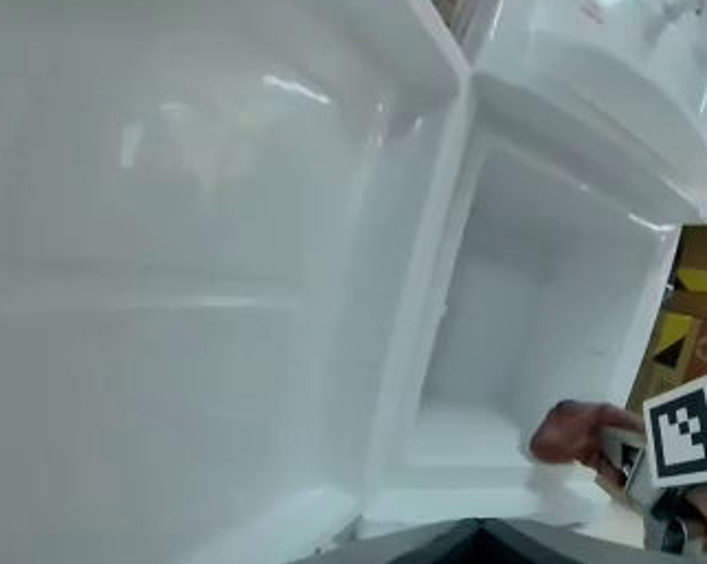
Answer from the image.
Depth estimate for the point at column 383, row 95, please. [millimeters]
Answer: Approximately 199 mm
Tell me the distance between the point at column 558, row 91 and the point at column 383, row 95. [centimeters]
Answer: Approximately 13 cm
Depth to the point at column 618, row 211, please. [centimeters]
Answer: Approximately 27 cm
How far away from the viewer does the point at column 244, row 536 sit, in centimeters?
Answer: Approximately 18 cm
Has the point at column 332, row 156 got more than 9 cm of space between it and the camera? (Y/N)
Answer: Y
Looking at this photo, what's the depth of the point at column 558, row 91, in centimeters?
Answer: Approximately 20 cm
